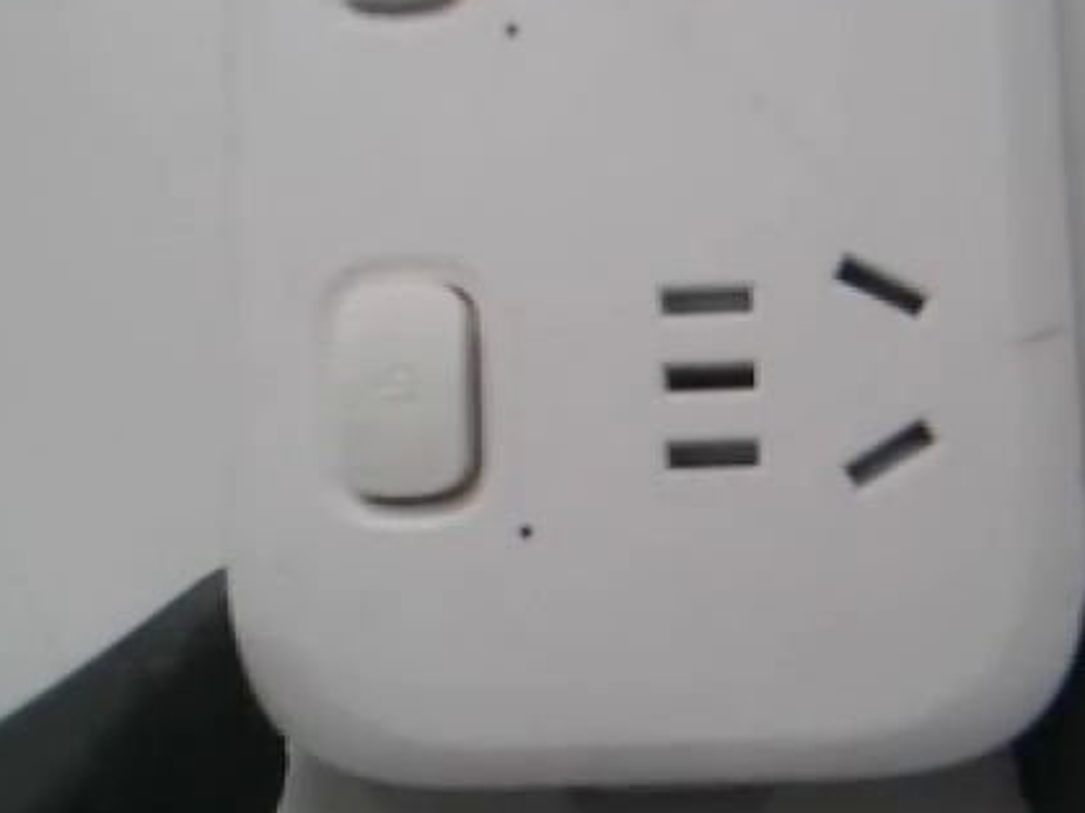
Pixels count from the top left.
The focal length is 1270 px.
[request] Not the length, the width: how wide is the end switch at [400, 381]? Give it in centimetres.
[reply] 1.1 cm
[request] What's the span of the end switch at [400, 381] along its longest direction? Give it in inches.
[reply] 0.7 in
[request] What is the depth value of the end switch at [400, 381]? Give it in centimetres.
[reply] 9.9 cm
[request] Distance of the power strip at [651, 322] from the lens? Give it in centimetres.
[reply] 9.8 cm
